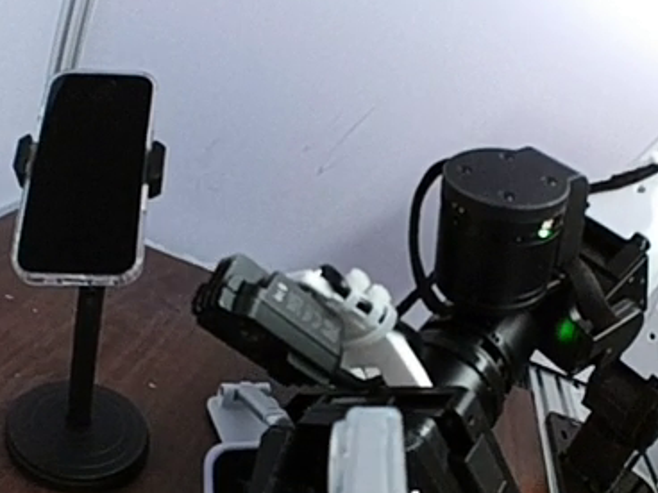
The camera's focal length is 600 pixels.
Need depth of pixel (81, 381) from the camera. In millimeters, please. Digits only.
389
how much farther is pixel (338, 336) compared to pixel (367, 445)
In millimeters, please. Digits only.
128
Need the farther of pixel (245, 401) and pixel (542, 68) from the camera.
pixel (542, 68)
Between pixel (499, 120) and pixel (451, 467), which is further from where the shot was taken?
pixel (499, 120)
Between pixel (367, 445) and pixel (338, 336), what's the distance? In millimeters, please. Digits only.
128
